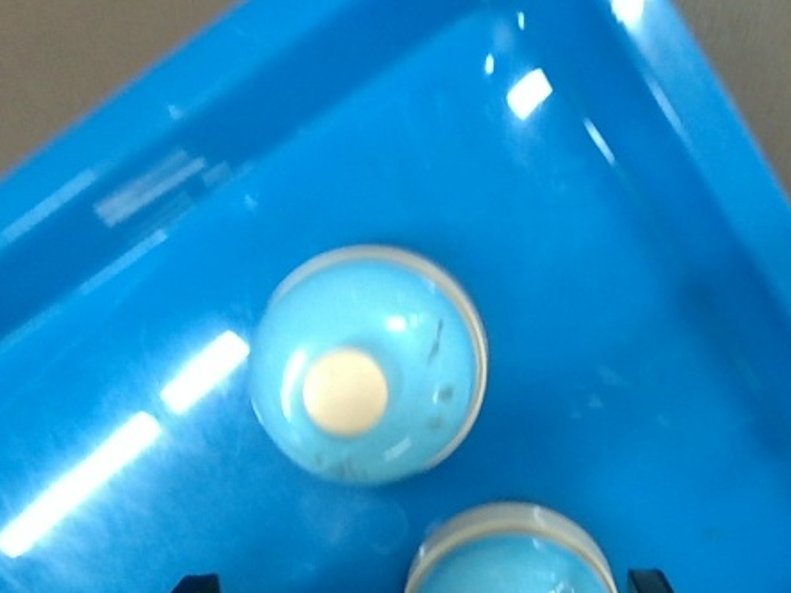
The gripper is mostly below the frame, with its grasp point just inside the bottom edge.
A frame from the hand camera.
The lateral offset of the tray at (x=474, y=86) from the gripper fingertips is 0.5 inches to the right.
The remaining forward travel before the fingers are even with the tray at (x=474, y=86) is 1.6 inches.
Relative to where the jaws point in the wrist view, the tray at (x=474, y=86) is 4.9 inches up.
